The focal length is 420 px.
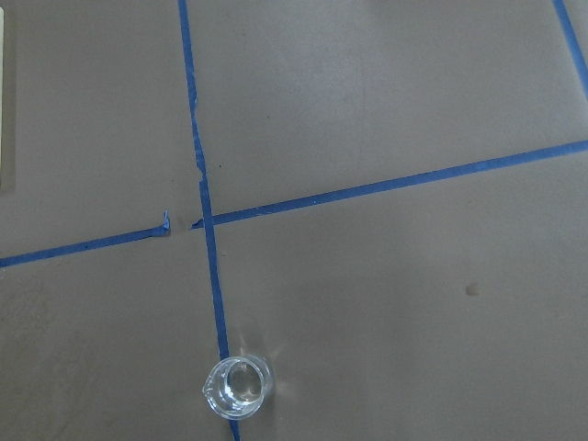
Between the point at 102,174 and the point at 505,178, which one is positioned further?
the point at 102,174

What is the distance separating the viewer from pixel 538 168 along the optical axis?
16.23 inches

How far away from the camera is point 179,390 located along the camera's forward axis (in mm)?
414

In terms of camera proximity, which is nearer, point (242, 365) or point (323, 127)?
point (242, 365)

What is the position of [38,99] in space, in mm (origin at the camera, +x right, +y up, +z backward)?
(-304, 141, -501)

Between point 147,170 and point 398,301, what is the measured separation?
298 mm

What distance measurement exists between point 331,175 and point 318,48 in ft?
0.479

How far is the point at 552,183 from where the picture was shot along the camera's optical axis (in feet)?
1.338

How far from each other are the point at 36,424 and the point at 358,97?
0.470 m

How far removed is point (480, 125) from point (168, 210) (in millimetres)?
334

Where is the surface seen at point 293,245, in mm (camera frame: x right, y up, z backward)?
(-2, -27, -428)

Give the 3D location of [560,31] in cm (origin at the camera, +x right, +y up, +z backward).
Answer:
(27.4, 19.3, -43.6)

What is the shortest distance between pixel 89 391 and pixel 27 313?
110 millimetres

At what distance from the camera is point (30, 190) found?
0.478 meters

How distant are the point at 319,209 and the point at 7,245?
34.6cm

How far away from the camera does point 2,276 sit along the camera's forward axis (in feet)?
1.516

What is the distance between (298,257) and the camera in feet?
1.395

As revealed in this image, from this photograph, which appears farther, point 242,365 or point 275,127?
point 275,127

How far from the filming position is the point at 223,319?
0.423 meters

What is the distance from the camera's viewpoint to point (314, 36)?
0.471 m

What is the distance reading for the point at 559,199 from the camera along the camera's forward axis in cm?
40.4
